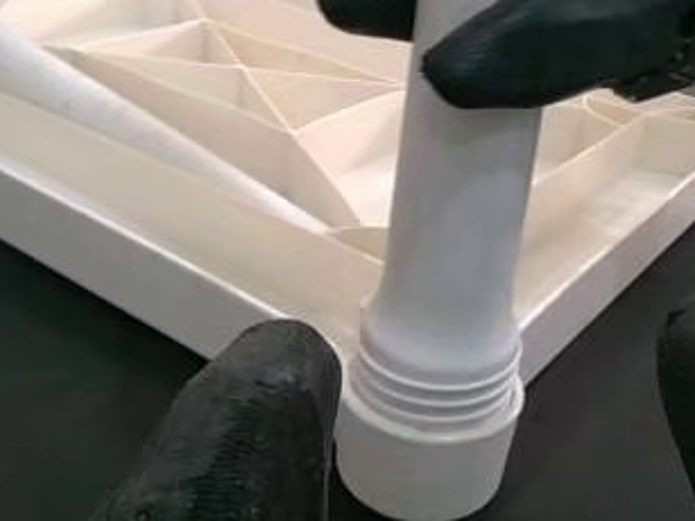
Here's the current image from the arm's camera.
* **camera-to-point at (26, 442) distance:** 31.8 centimetres
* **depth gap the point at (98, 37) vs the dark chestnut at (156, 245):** not visible
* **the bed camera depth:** bed not found
